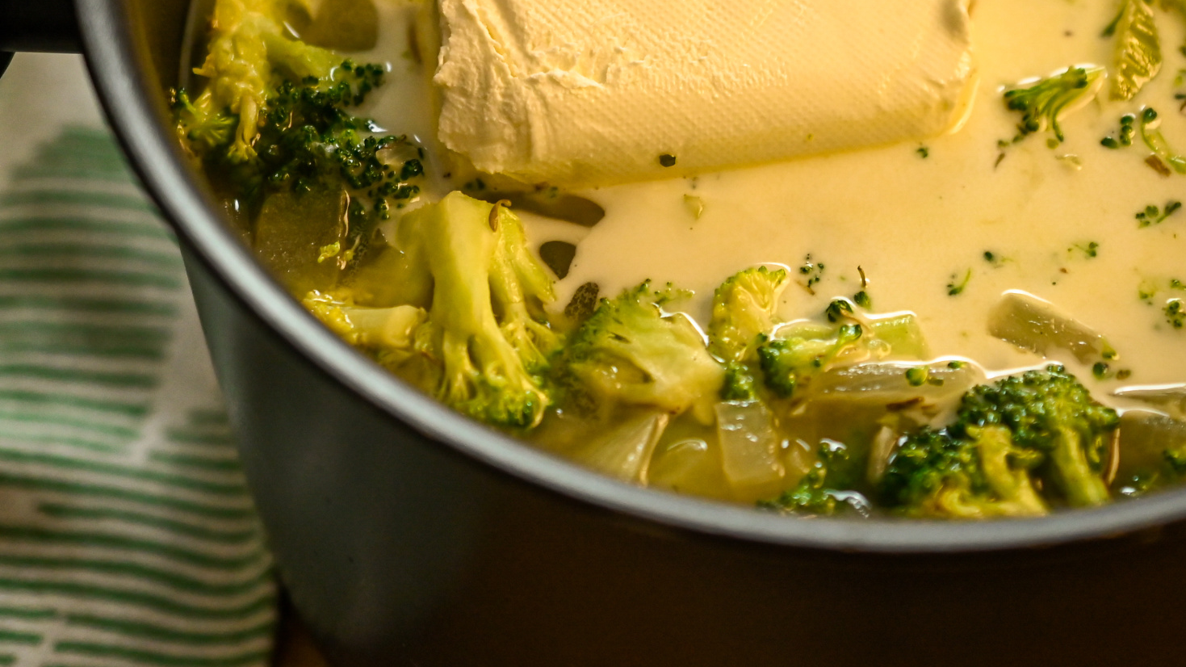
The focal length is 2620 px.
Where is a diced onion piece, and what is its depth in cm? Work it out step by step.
Pixel: (895, 382)
Opposite edges: (807, 392), (987, 375)
Size in pixels = √((987 − 807)² + (392 − 375)²) = 181 px
Actual size ≈ 2.8 cm
Depth = focal length × actual size ÷ size in pixels = 2620 × 2.8 ÷ 181 = 40.5 cm
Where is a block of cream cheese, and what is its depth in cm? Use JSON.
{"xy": [702, 27], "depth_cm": 43.1}
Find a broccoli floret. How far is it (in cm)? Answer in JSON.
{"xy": [283, 98], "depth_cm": 43.6}
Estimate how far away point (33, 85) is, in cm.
50.1
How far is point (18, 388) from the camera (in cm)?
46.9
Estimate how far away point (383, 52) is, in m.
0.45
